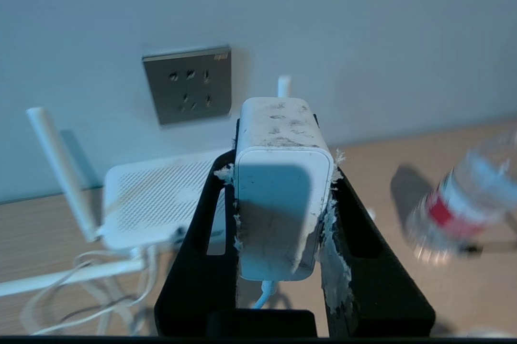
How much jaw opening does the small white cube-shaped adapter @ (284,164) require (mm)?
~29 mm.
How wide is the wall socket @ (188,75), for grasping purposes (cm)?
~8.1 cm.
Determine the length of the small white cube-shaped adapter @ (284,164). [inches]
~2.8 in.
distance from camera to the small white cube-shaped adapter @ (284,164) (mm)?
~92 mm.
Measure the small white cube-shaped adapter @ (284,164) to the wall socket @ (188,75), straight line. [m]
~0.246 m.
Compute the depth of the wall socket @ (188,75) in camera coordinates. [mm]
~307 mm.
